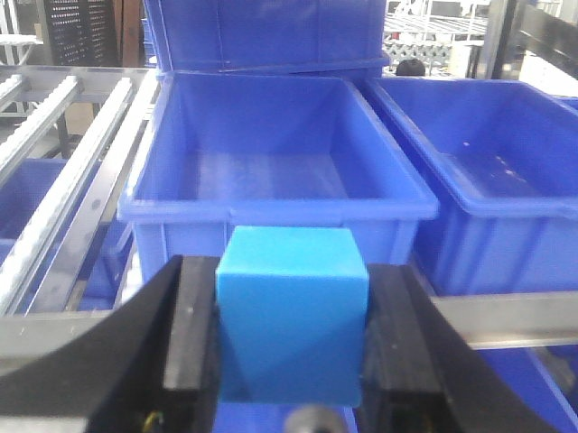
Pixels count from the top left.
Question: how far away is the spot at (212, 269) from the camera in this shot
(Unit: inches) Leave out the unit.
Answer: 4.1

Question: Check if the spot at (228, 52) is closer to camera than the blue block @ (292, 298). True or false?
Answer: False.

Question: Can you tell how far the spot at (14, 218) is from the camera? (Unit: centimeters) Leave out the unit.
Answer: 126.0

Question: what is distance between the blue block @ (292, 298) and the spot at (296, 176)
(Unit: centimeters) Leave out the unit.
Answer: 78.5

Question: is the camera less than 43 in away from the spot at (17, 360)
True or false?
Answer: True.

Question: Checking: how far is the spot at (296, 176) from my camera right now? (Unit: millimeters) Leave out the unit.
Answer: 880

